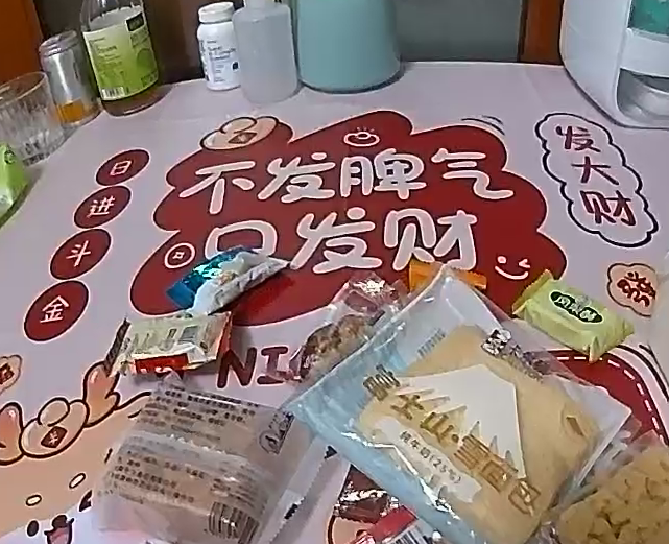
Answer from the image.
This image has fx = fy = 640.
- Tell me the distance from the viewpoint to the point at [196, 156]. Report lengths in metres. No need to be exact.
= 0.61
- For this image, determine the depth of the point at [263, 292]. Report lengths in metres. No need to be exact.
= 0.45
- What's the distance from my viewpoint to the point at [639, 64]? Report lengths in metres. No need to be exact.
= 0.54
- I want to know how far the point at [337, 320] is from the camera. Report lengths in metres. No need to be exact.
= 0.41
- Which one's further back, the point at [419, 167] or the point at [312, 521]?
= point at [419, 167]
- Taking depth into account, what's the distance between the point at [337, 320] and the point at [312, 521]? Report lengths in metres. No need to be exact.
= 0.14
- Report the depth value at the point at [300, 537]. Report lengths in metres. No need to be exact.
= 0.31
